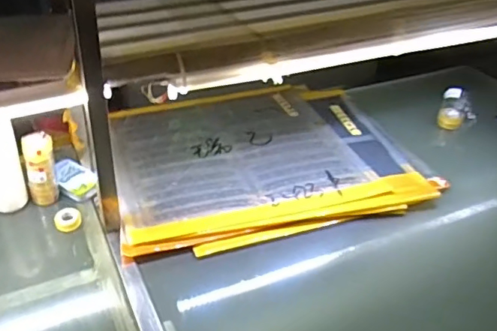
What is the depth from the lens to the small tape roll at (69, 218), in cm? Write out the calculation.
Edge pixels: (53, 220), (82, 220)
Actual size across the view: about 5.4 cm
Apparent size = 82 - 53 = 29 px
Focal length: about 530 px
Distance from the camera = focal length * actual size / apparent size = 530 * 5.4 / 29 = 98.7 cm
